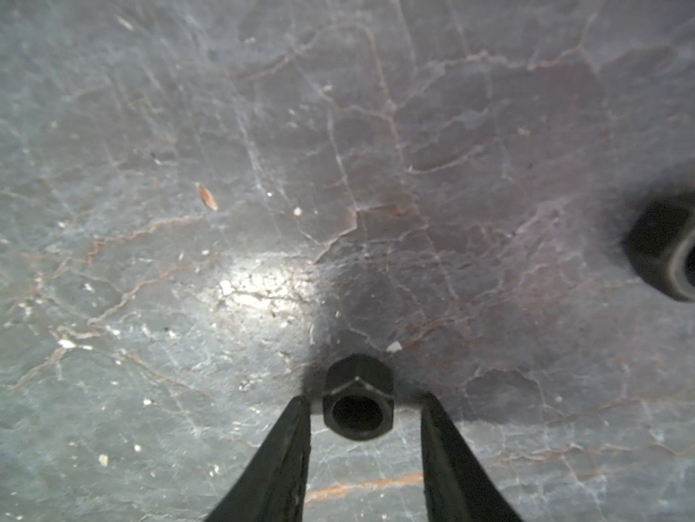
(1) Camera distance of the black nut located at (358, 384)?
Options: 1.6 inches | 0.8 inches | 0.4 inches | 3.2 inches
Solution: 3.2 inches
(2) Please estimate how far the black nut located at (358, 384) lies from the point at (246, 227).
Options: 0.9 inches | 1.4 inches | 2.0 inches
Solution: 2.0 inches
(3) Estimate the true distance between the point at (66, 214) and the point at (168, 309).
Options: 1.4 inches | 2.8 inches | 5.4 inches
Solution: 1.4 inches
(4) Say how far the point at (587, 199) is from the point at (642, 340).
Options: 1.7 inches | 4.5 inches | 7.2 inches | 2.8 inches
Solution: 1.7 inches
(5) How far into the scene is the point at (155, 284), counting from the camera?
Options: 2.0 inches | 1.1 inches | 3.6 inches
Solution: 3.6 inches
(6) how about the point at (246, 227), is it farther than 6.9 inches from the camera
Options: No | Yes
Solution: No
